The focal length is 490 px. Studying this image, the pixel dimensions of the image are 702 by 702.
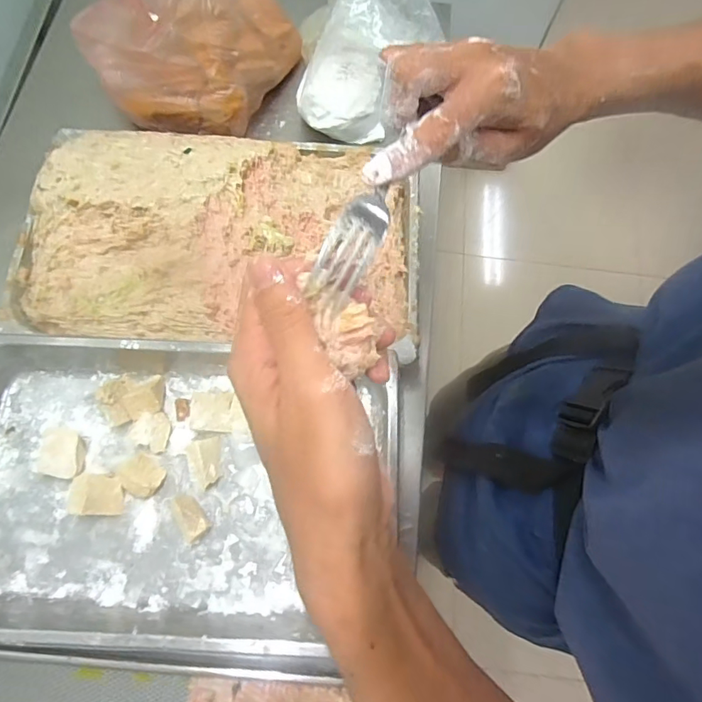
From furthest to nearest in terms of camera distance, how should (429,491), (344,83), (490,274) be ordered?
(490,274) → (429,491) → (344,83)

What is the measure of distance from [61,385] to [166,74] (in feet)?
1.57

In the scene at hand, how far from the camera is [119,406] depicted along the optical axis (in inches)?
22.49

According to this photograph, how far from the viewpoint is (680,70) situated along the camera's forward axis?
12.52 inches

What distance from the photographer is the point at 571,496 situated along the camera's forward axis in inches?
14.97

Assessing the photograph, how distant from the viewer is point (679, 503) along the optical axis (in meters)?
0.25

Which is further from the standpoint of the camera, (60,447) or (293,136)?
(293,136)

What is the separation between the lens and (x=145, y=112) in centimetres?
73.8

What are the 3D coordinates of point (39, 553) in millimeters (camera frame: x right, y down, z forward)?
(-361, 234, 562)

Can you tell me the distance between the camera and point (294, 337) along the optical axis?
7.91 inches

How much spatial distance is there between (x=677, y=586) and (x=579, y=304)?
0.37 metres

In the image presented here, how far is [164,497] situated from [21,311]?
304 millimetres

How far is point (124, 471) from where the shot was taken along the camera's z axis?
581 mm

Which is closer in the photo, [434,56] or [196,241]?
[434,56]

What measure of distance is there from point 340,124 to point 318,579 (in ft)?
2.26

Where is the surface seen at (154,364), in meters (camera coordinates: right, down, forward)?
(-0.266, 0.018, 0.651)

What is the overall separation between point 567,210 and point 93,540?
1.84 m

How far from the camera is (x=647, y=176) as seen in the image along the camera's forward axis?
5.583 ft

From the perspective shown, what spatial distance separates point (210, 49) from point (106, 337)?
43.8 centimetres

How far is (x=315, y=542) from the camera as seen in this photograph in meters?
0.20

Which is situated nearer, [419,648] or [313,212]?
[419,648]

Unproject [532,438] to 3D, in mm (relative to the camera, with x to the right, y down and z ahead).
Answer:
(155, 75, 426)

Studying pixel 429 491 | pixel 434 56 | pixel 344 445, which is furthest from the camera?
pixel 429 491
